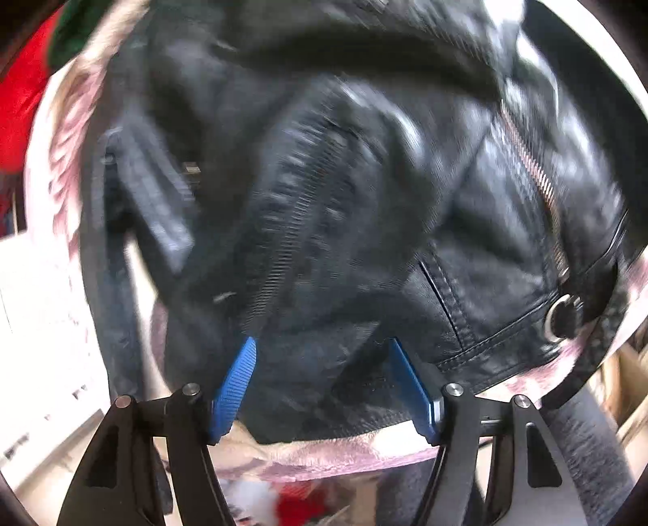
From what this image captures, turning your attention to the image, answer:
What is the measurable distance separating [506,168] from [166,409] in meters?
0.162

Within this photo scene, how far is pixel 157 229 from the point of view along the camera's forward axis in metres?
0.139

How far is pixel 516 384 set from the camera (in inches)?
4.53

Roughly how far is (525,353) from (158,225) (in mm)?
237

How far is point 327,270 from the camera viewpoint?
116mm

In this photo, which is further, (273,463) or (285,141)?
(273,463)

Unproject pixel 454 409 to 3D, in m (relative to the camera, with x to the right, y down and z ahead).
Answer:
(0.040, 0.041, 0.064)

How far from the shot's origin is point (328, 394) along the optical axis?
0.138 metres

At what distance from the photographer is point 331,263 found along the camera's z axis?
0.115 m

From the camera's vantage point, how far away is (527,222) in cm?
9.0

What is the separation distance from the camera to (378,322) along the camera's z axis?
0.394 ft

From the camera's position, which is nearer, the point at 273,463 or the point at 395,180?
the point at 395,180

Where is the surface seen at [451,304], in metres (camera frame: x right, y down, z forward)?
(0.059, 0.013, 0.109)

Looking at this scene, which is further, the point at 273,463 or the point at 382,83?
the point at 273,463

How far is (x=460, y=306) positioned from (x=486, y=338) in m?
0.026

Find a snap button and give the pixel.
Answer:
[563, 315]

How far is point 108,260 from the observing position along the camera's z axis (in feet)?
0.481

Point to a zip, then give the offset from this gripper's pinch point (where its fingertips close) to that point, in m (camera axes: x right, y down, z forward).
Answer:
[534,177], offset (0.095, -0.082, -0.047)

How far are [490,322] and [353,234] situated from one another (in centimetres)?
8.1
